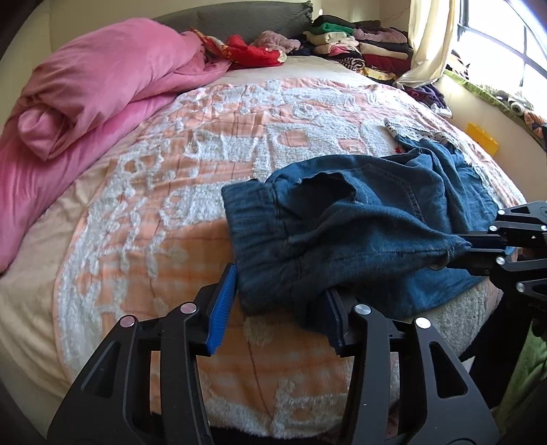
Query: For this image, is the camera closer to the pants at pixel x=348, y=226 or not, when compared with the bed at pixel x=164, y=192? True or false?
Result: true
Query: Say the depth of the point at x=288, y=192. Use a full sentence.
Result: From the viewpoint of this photo, the point at x=288, y=192 is 0.155 meters away.
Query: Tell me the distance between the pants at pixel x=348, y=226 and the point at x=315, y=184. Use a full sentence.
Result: The actual distance between the pants at pixel x=348, y=226 and the point at x=315, y=184 is close to 0.055 meters.
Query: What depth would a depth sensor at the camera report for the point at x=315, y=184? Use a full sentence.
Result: Relative to the camera, the point at x=315, y=184 sits at a depth of 0.154 meters.
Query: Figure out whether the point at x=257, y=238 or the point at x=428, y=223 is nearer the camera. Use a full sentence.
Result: Comparing how far the point at x=428, y=223 and the point at x=257, y=238 are from the camera, the nearer is the point at x=257, y=238.
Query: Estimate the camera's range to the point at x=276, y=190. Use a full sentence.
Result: From the lens, the point at x=276, y=190 is about 0.155 meters away.
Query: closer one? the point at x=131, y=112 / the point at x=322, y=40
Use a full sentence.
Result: Between the point at x=131, y=112 and the point at x=322, y=40, the one that comes first in depth is the point at x=131, y=112.
